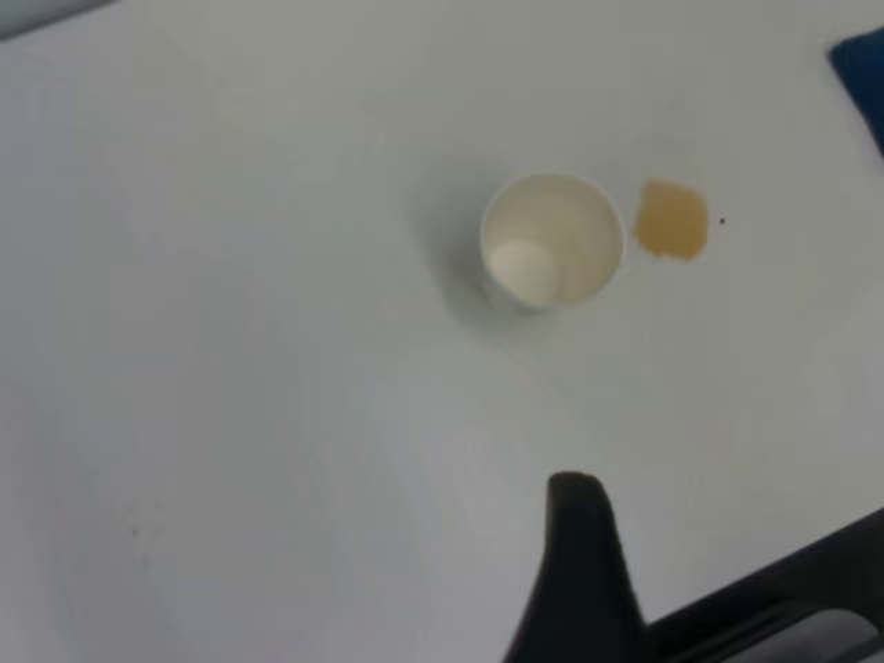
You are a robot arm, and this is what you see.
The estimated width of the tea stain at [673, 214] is 5.3 cm.
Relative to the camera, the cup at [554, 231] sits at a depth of 61.1 cm.
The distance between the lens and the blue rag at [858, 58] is 68.6 cm.
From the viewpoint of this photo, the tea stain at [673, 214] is 65.1 cm away.
